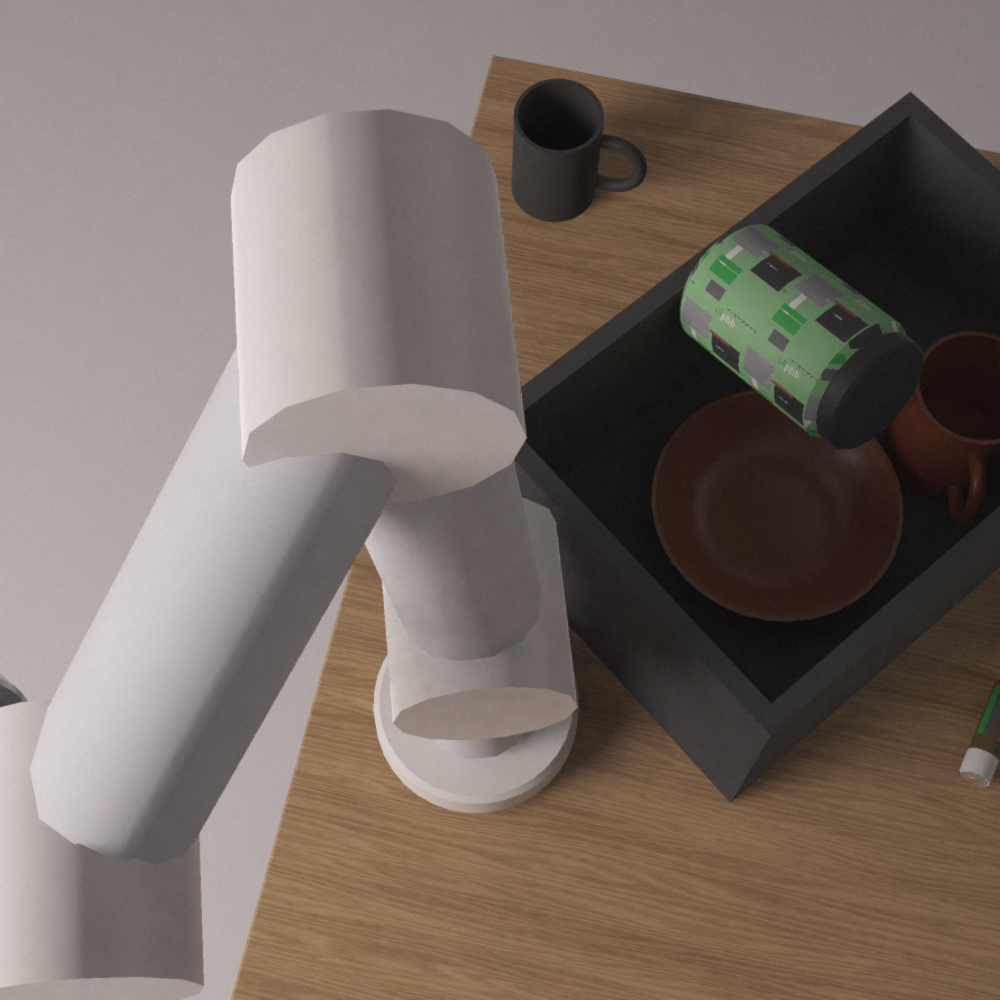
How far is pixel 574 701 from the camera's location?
37.84 inches

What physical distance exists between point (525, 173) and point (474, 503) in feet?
1.911

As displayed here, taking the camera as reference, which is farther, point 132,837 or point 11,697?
point 11,697

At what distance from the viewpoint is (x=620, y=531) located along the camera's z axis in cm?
122.0

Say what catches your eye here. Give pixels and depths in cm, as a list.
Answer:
- mug (960, 408): 125.7 cm

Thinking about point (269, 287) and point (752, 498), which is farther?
point (752, 498)

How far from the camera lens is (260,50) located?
7.554 ft

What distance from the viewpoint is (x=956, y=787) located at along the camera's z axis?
1155 millimetres

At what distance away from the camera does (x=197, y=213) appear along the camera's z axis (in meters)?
2.204

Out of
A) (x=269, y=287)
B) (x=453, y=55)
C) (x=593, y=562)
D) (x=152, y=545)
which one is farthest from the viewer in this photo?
(x=453, y=55)

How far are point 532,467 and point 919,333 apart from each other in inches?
15.11

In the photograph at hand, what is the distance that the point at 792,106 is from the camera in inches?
89.70

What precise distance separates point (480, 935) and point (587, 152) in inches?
21.69

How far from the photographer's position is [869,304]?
41.69 inches

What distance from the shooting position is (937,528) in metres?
1.224

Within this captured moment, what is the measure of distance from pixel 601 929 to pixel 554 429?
32.4 cm

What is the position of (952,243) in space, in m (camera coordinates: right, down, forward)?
(0.316, -0.179, 1.214)

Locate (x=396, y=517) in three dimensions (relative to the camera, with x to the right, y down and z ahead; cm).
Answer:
(-4.4, 0.7, 74.0)
